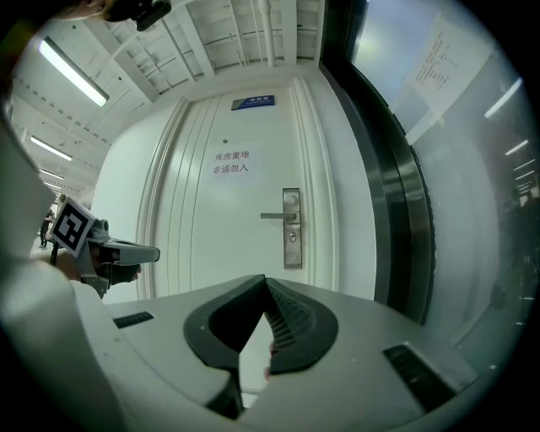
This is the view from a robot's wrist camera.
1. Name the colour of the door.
White
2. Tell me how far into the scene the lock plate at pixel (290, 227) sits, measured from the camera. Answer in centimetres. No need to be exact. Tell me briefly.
Estimated at 51 cm.
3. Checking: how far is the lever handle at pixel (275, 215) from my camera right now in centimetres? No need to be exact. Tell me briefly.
That's 46 cm.
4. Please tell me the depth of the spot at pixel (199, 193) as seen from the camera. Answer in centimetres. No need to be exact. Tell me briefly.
I'd say 59 cm.
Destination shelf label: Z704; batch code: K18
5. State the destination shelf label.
Z704
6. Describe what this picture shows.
A fisheye view past a gripper's dark jaws shows a closed white door with a metal lever handle, a blue sign and a paper notice with red writing, beside a dark-framed glass panel.
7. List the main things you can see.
Door, lever handle, blue sign, paper notice, gripper, ceiling lights, glass panel
